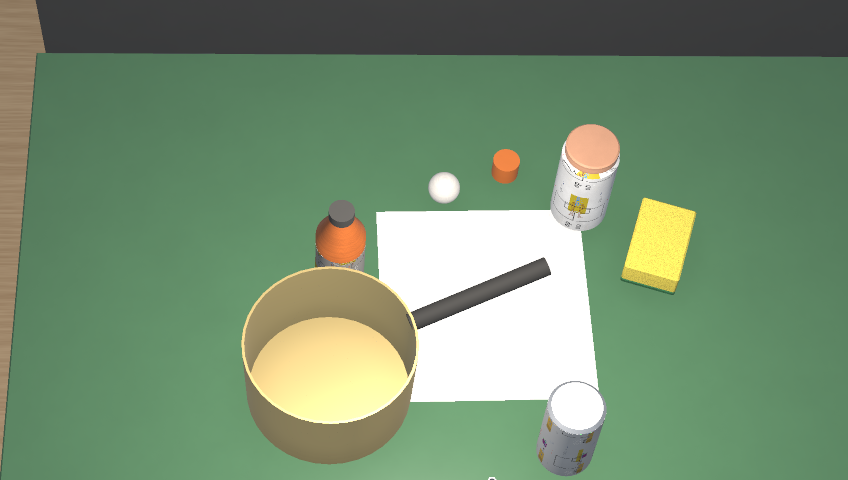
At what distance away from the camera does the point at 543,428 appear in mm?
2091

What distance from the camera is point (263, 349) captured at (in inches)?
86.59

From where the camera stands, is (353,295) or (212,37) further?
(212,37)

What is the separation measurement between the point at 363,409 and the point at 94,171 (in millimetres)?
470

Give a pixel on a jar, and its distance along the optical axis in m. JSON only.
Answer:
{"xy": [585, 177], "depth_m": 2.207}

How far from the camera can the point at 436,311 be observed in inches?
83.02

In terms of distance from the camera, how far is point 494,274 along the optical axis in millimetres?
2276

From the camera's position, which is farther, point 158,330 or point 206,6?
point 206,6

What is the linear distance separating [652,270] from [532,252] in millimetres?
152

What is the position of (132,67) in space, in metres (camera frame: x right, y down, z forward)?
(-0.379, -0.224, 2.404)

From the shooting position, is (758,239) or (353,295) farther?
(758,239)

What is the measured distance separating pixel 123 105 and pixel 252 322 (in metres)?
0.417

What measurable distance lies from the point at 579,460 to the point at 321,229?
1.303 ft

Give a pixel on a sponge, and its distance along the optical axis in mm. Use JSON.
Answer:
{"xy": [658, 246], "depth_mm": 2267}

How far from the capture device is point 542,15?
2.544m

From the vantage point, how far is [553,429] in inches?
81.00

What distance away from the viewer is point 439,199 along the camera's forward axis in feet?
7.551

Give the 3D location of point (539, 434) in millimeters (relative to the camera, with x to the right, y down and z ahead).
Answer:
(133, 223, 2126)

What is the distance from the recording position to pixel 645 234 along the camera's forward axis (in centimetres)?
227.5
